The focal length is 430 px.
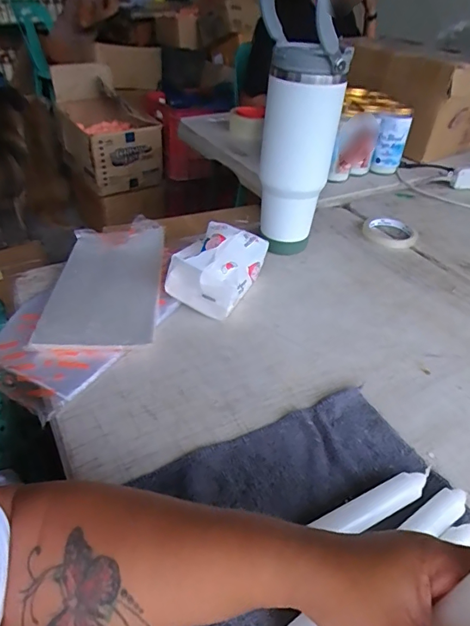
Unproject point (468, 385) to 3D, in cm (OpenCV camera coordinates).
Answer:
(26.2, 8.1, 48.5)

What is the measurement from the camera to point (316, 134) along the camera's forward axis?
57.0 cm

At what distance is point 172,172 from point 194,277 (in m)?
1.561

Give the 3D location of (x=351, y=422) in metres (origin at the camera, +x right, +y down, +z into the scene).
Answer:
(0.115, 0.108, 0.427)

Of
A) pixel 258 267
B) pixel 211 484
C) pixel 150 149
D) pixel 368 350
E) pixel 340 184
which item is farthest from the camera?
pixel 150 149

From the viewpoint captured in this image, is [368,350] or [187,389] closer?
[187,389]

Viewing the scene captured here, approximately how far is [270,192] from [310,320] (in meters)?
0.197

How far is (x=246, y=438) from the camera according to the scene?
40.9cm

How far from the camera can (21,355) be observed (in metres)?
0.464

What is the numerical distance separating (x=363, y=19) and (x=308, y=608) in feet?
6.320

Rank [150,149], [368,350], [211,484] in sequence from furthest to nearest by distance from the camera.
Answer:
[150,149] > [368,350] > [211,484]

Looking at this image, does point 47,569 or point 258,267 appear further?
point 258,267

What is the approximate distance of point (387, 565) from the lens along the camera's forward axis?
0.732 feet

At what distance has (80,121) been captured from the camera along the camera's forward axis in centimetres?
195.8

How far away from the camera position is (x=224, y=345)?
19.90 inches

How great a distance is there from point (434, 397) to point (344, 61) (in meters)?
0.399

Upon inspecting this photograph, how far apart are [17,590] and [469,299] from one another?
24.34 inches

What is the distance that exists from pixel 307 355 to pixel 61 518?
1.019 ft

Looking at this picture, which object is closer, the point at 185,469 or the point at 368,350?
the point at 185,469

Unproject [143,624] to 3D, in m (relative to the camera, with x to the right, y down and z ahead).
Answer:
(-0.053, 0.182, 0.252)

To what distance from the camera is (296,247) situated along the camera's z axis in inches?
27.03

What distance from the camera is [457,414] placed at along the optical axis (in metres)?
0.453

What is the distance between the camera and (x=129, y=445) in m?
0.393
